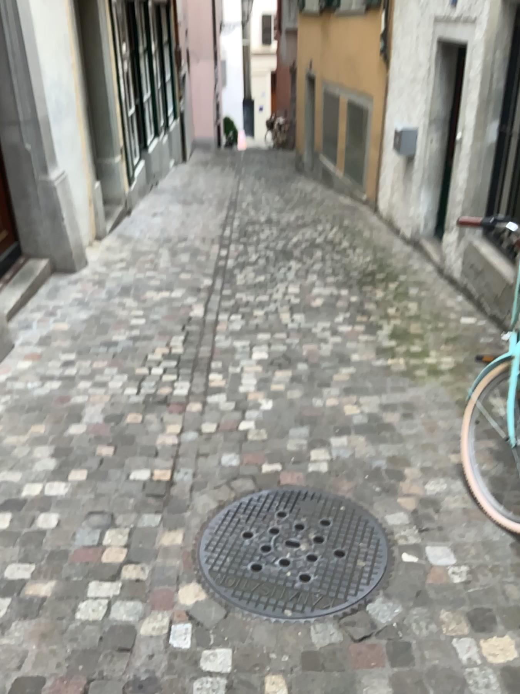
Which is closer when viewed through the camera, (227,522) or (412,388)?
(227,522)

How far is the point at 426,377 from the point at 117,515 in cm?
194

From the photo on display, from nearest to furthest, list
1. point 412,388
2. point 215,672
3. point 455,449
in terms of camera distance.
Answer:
point 215,672 < point 455,449 < point 412,388

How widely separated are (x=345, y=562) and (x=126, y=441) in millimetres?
1238

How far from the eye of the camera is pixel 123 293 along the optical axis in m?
4.99

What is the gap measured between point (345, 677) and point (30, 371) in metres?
2.59

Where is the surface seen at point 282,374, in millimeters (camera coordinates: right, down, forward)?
(130, 161, 3643)

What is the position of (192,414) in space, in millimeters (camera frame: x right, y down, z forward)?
(-343, 347, 3192)

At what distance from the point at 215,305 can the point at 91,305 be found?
95 cm

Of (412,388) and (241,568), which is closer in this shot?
(241,568)

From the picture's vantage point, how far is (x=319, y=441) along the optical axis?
2964mm

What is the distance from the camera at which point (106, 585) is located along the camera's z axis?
2.11m

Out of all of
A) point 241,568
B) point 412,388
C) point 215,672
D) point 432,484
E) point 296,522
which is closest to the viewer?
point 215,672

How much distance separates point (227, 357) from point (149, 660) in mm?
2232

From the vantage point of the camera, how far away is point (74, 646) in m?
1.87

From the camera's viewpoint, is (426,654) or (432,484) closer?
(426,654)

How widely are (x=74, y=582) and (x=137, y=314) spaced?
2.69 metres

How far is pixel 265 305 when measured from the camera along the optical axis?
4.79m

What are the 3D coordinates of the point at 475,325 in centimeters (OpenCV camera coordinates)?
(147, -15, 424)

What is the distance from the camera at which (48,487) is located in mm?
2611

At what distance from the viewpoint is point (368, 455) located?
112 inches

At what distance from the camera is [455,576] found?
210 centimetres

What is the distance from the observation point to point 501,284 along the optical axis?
434 centimetres
